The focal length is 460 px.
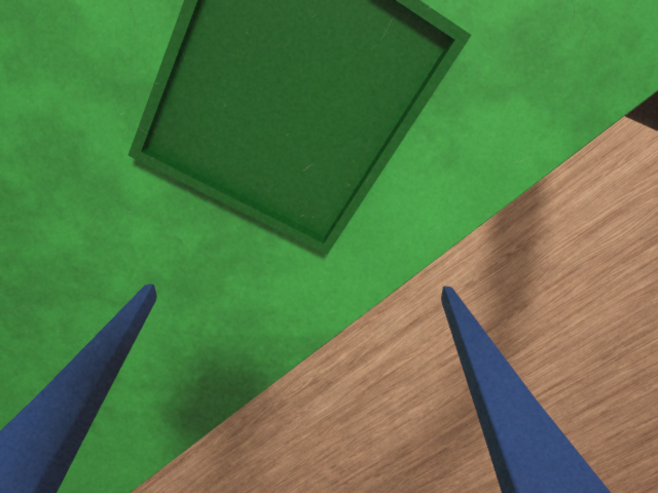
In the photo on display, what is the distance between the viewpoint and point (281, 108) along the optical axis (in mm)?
321

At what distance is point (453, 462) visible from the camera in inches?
59.89

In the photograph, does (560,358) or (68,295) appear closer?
(68,295)

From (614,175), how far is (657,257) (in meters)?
0.27

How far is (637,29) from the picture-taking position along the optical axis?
29.6 centimetres

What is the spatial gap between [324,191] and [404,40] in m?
0.12

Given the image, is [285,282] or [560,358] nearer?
[285,282]

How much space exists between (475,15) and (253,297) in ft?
0.89

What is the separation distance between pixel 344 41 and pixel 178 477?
5.463 ft

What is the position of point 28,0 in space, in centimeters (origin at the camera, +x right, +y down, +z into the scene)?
(-19.1, -15.6, 29.4)

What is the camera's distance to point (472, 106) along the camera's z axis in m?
0.32

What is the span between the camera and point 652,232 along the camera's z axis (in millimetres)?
1099

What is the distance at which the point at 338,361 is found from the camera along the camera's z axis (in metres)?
1.31

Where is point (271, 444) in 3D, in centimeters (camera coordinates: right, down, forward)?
(-18.4, 63.6, 149.3)

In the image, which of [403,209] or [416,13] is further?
[403,209]

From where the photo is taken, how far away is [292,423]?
4.738 feet

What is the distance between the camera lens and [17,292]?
405mm
